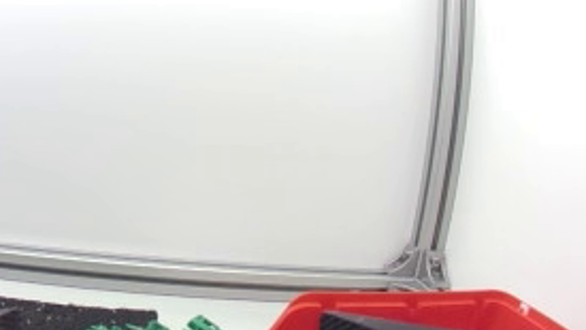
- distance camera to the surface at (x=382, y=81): 0.664 m.
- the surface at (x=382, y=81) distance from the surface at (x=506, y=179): 0.217 m.
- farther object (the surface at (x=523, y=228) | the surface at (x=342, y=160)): The surface at (x=342, y=160).
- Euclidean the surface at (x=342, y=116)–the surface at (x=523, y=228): 0.281 m.
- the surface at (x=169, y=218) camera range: 0.614 m.
